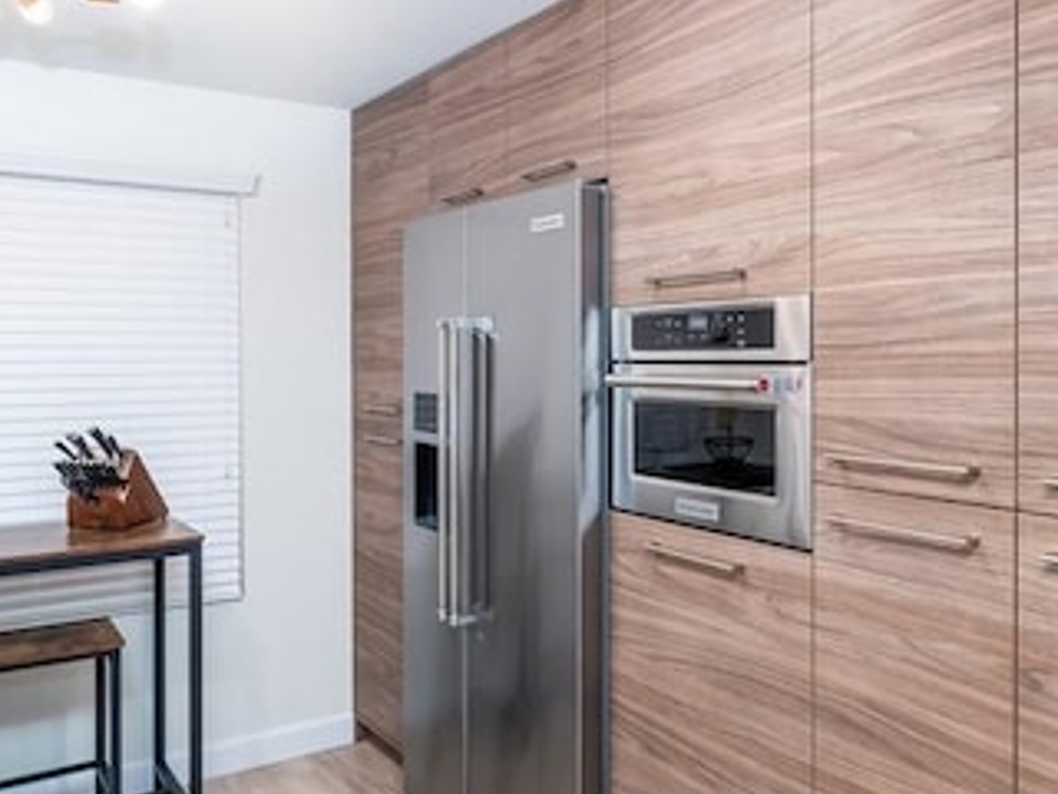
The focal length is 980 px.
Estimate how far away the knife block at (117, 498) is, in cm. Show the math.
Edges: (66, 507), (168, 507)
True span: about 31.1 cm
Span in pixels = 168 - 66 = 102 px
Depth = focal length * true span / span in pixels = 980 * 31.1 / 102 = 298.8 cm
